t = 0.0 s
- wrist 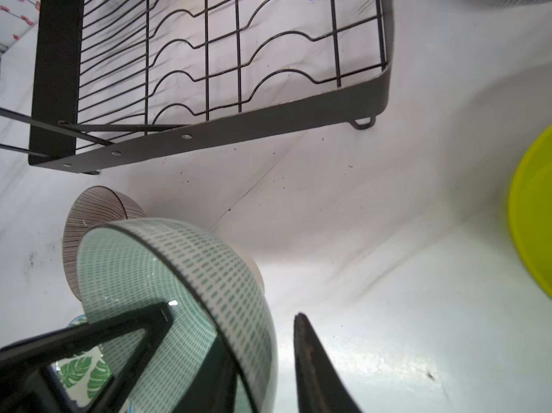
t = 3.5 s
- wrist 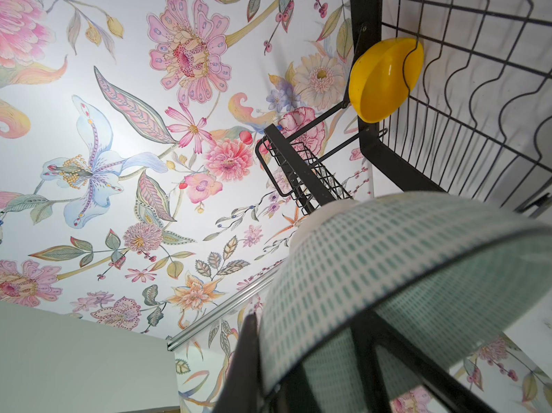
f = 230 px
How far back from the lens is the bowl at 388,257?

about 63 millimeters

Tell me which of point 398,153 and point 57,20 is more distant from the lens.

point 398,153

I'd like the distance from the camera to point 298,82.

about 493 millimeters

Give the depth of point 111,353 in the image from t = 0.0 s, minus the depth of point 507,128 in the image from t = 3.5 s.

-148 millimeters

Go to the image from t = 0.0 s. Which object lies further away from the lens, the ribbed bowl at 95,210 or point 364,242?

the ribbed bowl at 95,210

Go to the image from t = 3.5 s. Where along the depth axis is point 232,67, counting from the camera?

about 420 millimeters

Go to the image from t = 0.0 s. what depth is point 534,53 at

about 158 millimeters

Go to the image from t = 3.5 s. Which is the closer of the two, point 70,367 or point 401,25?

point 401,25

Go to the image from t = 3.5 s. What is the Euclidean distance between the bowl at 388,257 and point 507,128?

about 338 millimeters

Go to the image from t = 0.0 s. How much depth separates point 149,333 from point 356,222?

about 59 millimeters

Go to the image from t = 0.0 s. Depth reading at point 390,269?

about 185 millimeters

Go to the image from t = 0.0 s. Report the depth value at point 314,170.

about 209 millimeters

